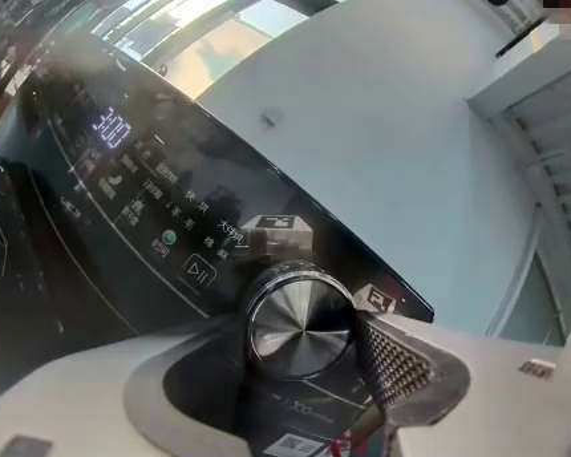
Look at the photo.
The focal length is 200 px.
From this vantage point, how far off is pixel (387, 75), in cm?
90.8
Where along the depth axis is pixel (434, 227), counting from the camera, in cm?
91.2
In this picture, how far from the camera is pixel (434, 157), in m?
0.914
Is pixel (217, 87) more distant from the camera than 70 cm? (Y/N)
Y
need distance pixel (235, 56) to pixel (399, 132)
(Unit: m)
1.346
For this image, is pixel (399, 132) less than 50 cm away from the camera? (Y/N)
N
